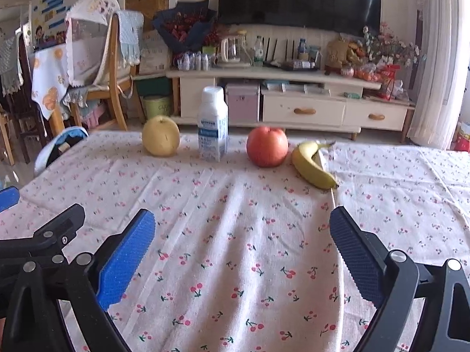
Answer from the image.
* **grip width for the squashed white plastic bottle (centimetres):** 5.4
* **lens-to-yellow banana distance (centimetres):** 40.6
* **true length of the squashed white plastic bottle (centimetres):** 14.0
